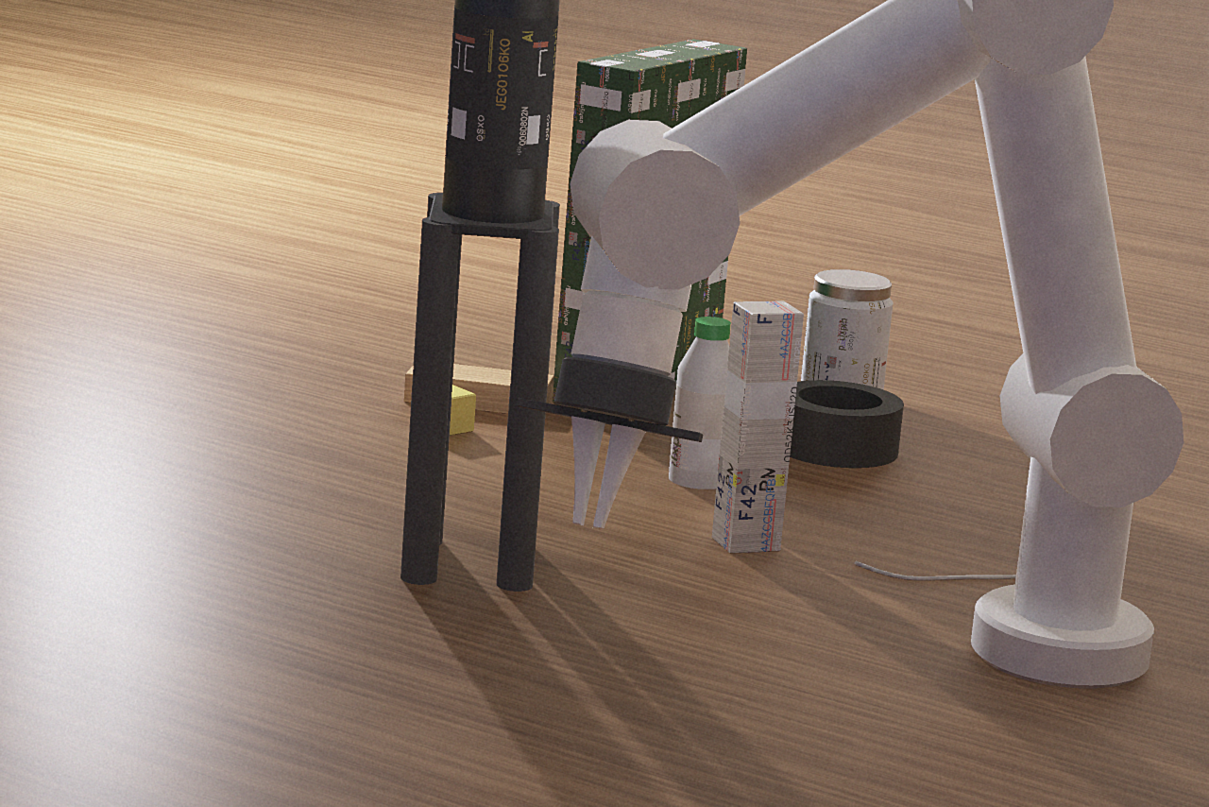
is the box at x=757, y=426 thinner than 0.03 metres across
a. No b. Yes
Answer: a.
Compute the real length of the box at x=757, y=426.
a. 0.12 metres b. 0.07 metres c. 0.20 metres d. 0.04 metres
Answer: c.
The roll of tape at x=845, y=424 is how far from the bottle at x=701, y=404?
a. 0.09 metres b. 0.17 metres
Answer: b.
Tell me the distance from the viewpoint to the roll of tape at x=845, y=424.
a. 1.54 metres b. 3.97 metres c. 2.48 metres d. 0.96 metres
Answer: c.
